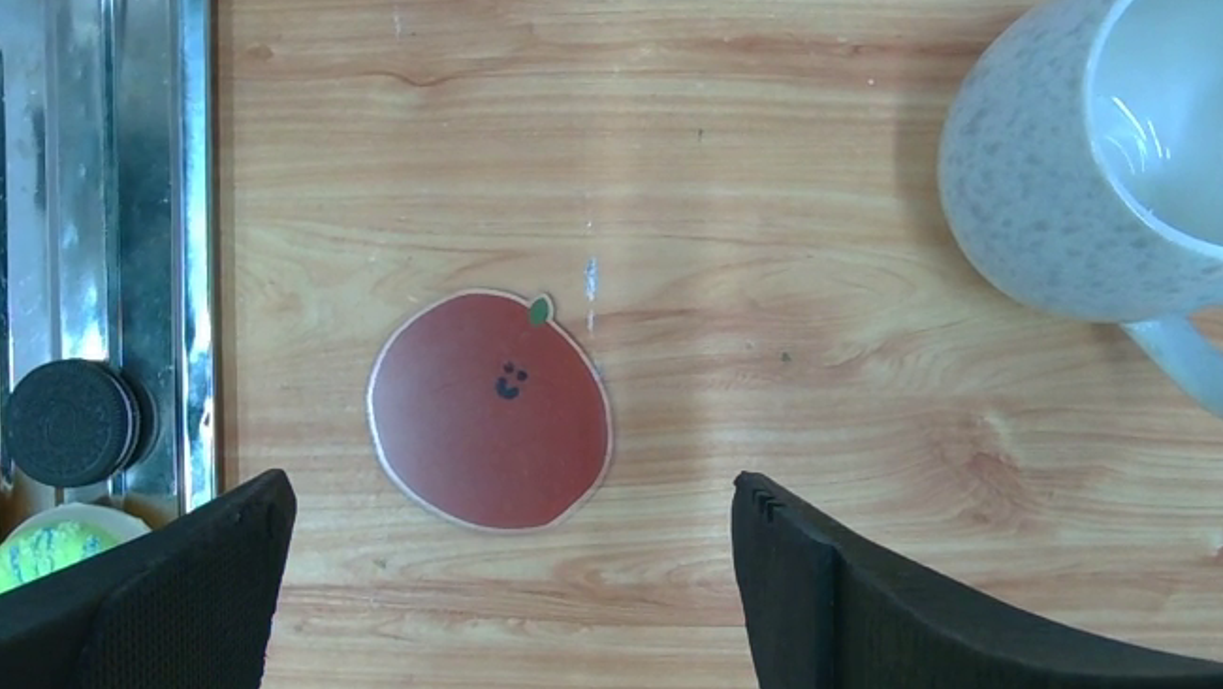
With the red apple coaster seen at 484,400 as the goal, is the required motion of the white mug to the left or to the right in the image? Left.
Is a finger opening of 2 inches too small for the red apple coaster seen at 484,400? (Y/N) Y.
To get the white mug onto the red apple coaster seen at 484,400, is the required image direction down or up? Down.
